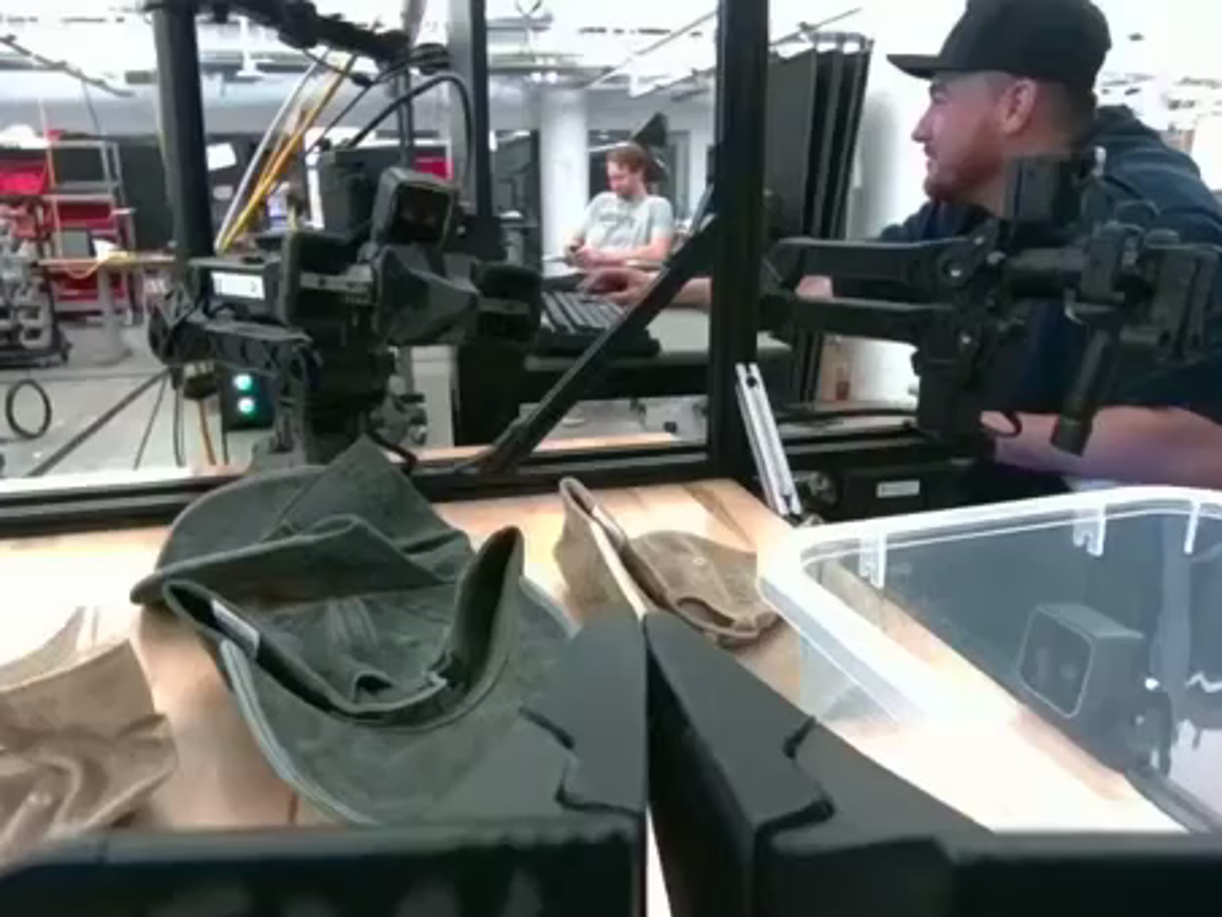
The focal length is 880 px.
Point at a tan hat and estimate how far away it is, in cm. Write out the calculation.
Location: (690, 572)
Edge pixels: (561, 539), (771, 627)
Apparent size = sqrt((771 - 561)^2 + (627 - 539)^2) = 228 px
Actual size ≈ 14.7 cm
Depth = focal length * actual size / apparent size = 880 * 14.7 / 228 = 56.7 cm
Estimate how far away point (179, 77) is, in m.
0.88
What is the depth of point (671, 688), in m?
0.08
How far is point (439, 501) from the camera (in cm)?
71.2
